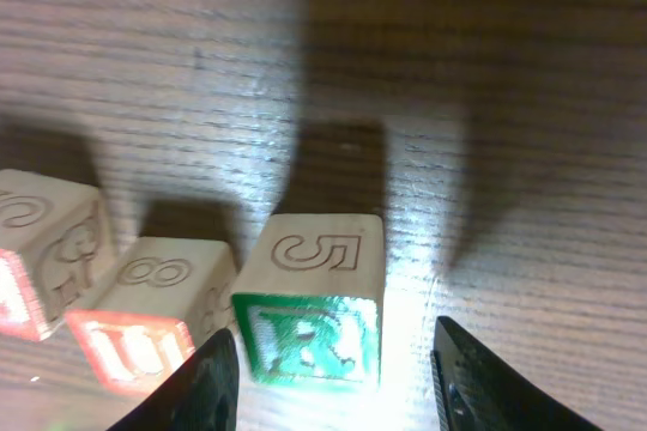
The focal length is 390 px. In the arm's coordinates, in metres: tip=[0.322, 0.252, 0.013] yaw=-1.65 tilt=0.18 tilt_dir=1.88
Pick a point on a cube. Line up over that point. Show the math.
Cube: pixel (29, 240)
Going straight down, the gripper lands at: (323, 356)
Offset right in the image ≈ -0.066 m
Offset up in the image ≈ 0.029 m
Image right, in the arm's axes = (cos(yaw), sin(yaw)) = (cos(-1.65), sin(-1.65)) = (-0.079, -0.997)
Image up, in the arm's axes = (-sin(yaw), cos(yaw)) = (0.997, -0.079)
Move = offset right * image right + offset up * image up = -0.066 * (-0.079, -0.997) + 0.029 * (0.997, -0.079) = (0.034, 0.064) m
Goal = tip + move = (0.322, 0.252) + (0.034, 0.064) = (0.356, 0.316) m
Distance to move = sqrt(0.034^2 + 0.064^2) = 0.072 m
Lined up before the move (within 0.02 m)? 0.072 >= 0.02, so no
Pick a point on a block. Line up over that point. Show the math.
Block: pixel (308, 287)
Going straight down, the gripper lands at: (323, 356)
Offset right in the image ≈ -0.002 m
Offset up in the image ≈ 0.027 m
Image right, in the arm's axes = (cos(yaw), sin(yaw)) = (cos(-1.65), sin(-1.65)) = (-0.079, -0.997)
Image up, in the arm's axes = (-sin(yaw), cos(yaw)) = (0.997, -0.079)
Move = offset right * image right + offset up * image up = -0.002 * (-0.079, -0.997) + 0.027 * (0.997, -0.079) = (0.027, 0.000) m
Goal = tip + move = (0.322, 0.252) + (0.027, 0.000) = (0.349, 0.252) m
Distance to move = sqrt(0.027^2 + 0.000^2) = 0.027 m
Lined up before the move (within 0.02 m)? 0.027 >= 0.02, so no
